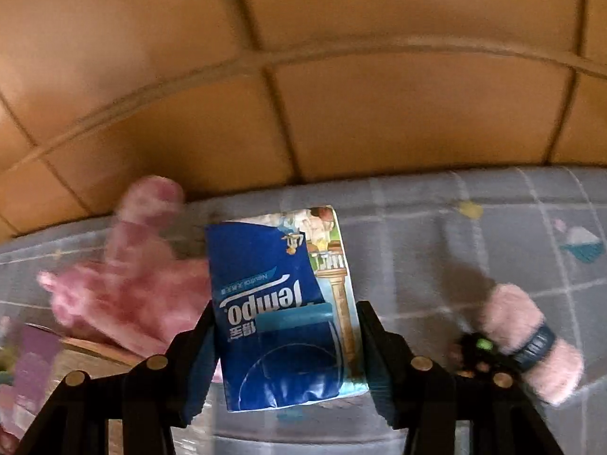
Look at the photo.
Q1. How about the blue tissue pack, does it exceed 8 cm across? Yes or no?
A1. no

Q2. Tell me: the grey bedspread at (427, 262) or the fluffy pale pink towel at (511, 317), which is nearer the camera?
A2. the fluffy pale pink towel

